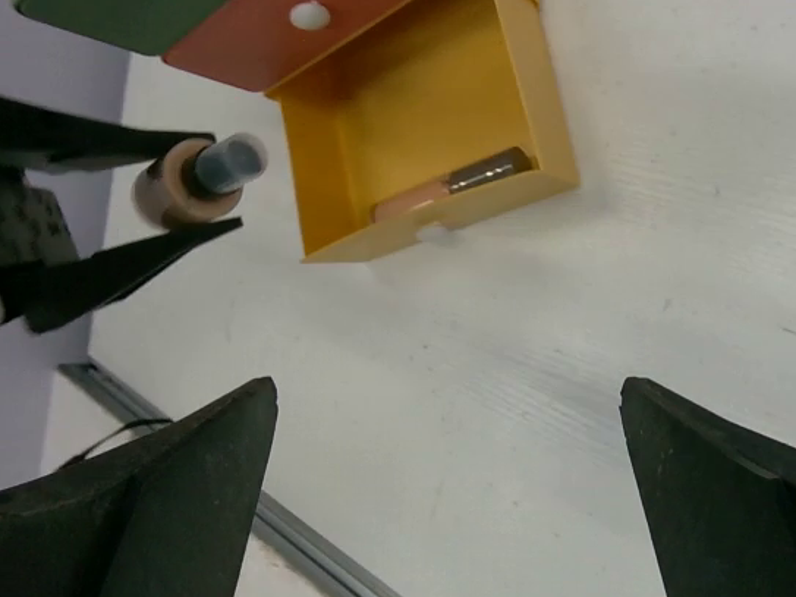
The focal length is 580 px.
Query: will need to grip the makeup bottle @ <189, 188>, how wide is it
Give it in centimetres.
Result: 3.7 centimetres or so.
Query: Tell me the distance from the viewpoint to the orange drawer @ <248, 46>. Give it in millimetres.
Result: Roughly 336 millimetres.
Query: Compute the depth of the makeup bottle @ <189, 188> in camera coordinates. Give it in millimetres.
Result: Looks like 257 millimetres.
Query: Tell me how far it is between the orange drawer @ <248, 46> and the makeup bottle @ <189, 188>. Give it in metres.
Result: It comes to 0.127 metres.
